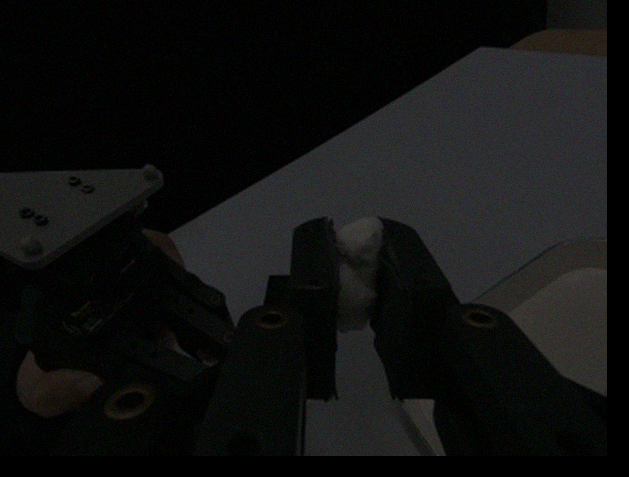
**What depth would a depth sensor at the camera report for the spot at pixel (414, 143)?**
approximately 428mm

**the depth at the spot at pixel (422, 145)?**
approximately 418mm

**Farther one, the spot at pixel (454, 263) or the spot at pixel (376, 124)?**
the spot at pixel (376, 124)

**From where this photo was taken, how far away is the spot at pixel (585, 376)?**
approximately 191mm

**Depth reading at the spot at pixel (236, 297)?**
approximately 358mm

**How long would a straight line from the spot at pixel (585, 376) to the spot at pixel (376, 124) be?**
approximately 373mm

